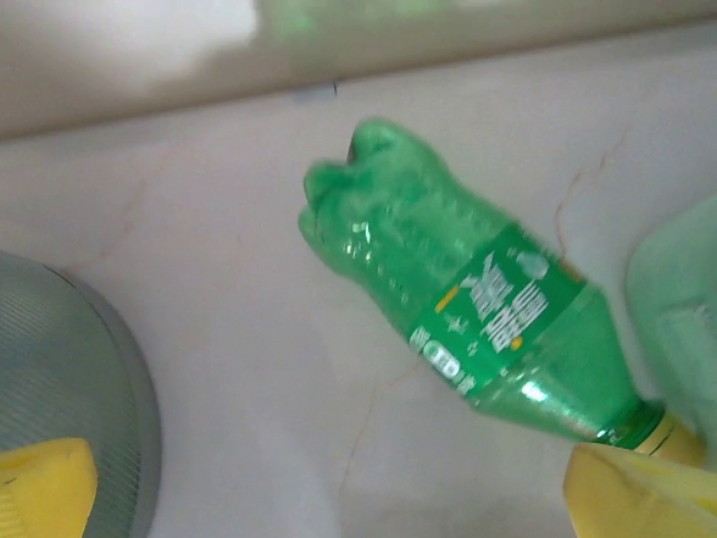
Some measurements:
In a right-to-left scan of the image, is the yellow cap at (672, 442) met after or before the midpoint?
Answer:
before
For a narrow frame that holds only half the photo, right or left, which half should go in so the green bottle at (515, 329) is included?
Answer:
right
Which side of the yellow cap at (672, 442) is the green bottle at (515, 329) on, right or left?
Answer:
left
